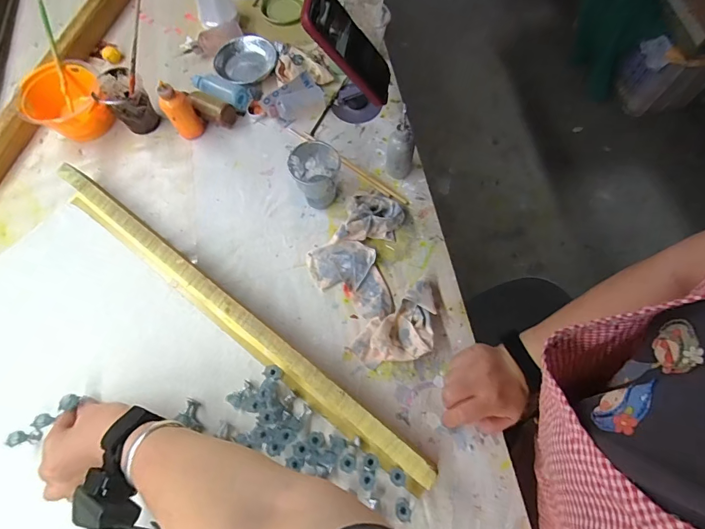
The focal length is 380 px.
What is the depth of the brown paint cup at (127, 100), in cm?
56.9
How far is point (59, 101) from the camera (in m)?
0.528
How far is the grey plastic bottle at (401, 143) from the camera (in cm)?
51.5
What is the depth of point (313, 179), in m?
0.489
